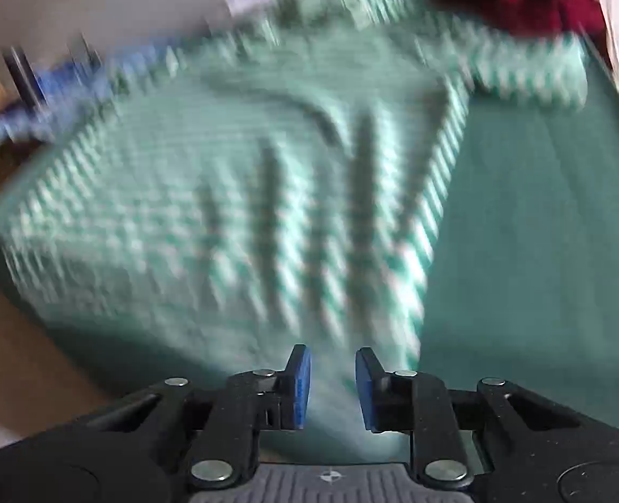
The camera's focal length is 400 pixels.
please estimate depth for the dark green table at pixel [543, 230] 8.5 in
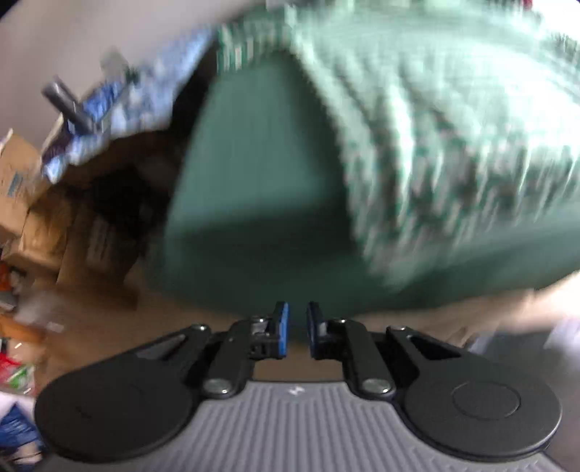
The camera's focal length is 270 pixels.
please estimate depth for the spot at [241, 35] 14.9 in
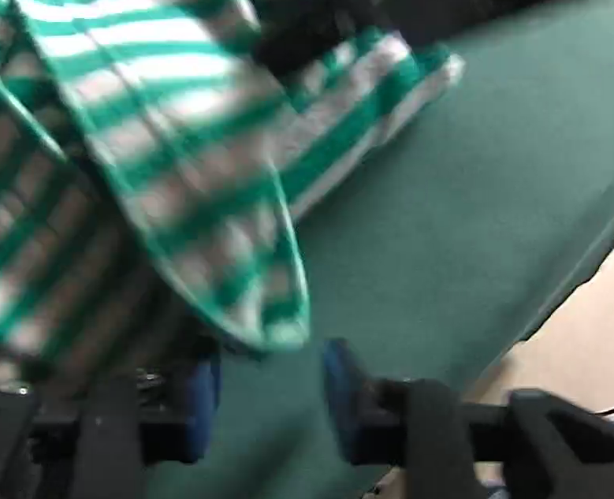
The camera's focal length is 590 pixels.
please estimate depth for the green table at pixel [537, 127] 8.5 in
